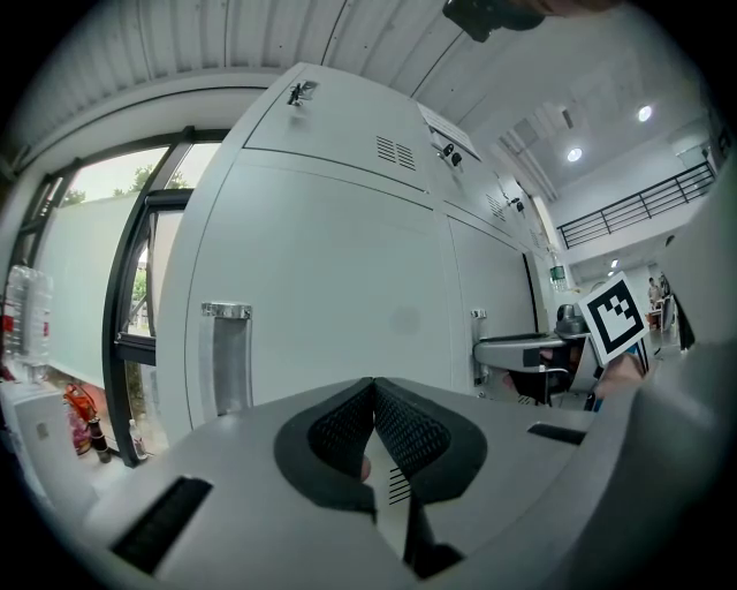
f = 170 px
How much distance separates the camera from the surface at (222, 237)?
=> 11.9 cm.
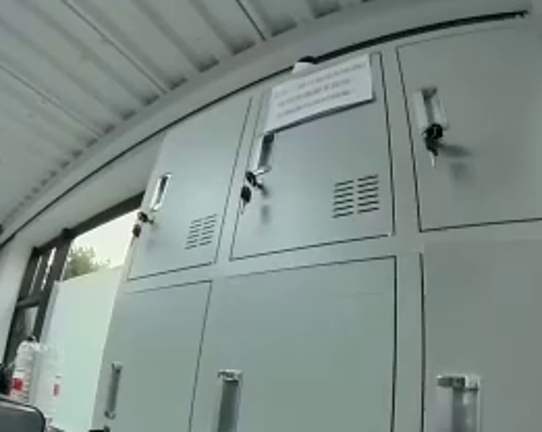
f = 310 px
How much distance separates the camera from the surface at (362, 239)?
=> 39.6 cm.
